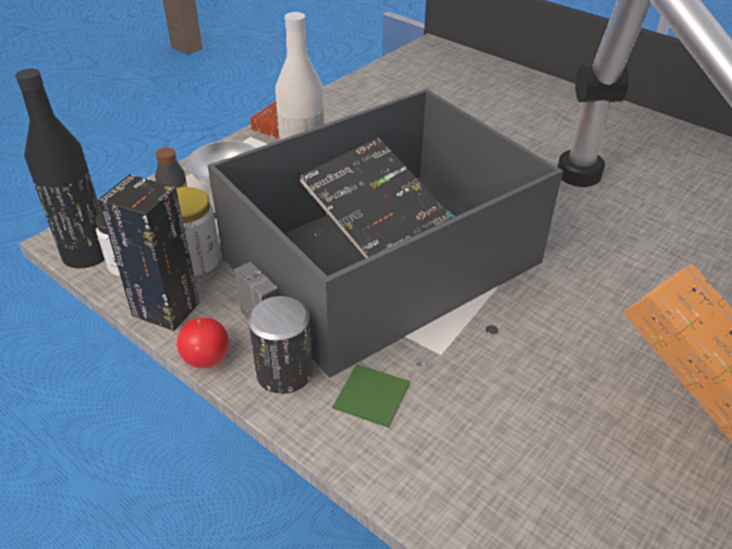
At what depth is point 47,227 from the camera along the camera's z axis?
2.684 m

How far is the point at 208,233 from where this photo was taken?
3.415 feet

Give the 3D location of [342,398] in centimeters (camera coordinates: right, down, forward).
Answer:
(-3.0, 15.7, 90.1)

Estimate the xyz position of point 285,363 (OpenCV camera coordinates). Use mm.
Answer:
(-98, 108, 868)

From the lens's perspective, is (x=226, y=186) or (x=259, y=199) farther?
(x=259, y=199)

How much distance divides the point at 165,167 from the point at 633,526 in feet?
2.656

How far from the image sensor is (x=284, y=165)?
1.075 metres

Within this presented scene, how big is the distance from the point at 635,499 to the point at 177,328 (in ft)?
2.058

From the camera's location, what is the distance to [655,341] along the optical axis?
842mm

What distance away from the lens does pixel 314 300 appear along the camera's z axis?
869 mm

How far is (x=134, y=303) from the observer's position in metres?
0.989

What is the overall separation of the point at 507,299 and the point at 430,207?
176 millimetres

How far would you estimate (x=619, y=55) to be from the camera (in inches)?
42.91

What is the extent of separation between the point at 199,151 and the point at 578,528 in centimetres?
87.8

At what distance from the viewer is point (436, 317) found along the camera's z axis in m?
1.009

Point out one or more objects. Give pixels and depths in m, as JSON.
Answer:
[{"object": "bottle", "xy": [60, 178], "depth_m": 0.983}, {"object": "box", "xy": [717, 367], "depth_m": 0.772}, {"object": "book", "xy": [374, 197], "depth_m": 1.040}]
